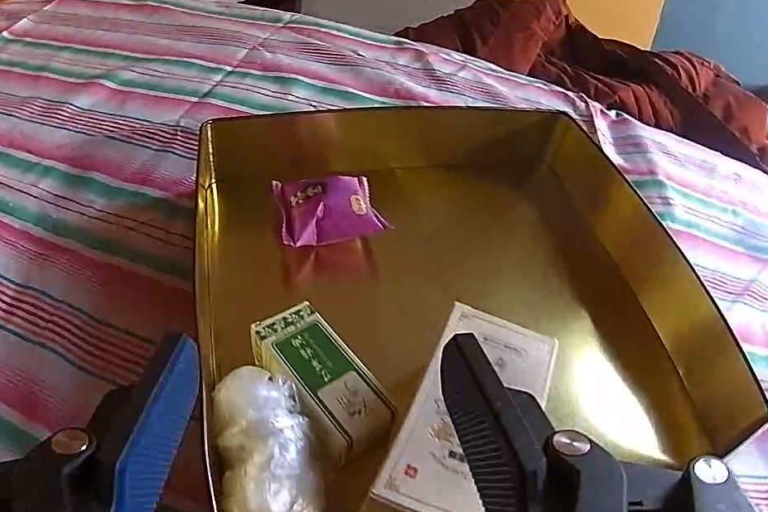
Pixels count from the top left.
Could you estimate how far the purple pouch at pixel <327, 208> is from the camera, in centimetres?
30.0 cm
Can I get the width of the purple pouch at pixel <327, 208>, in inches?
2.1 in
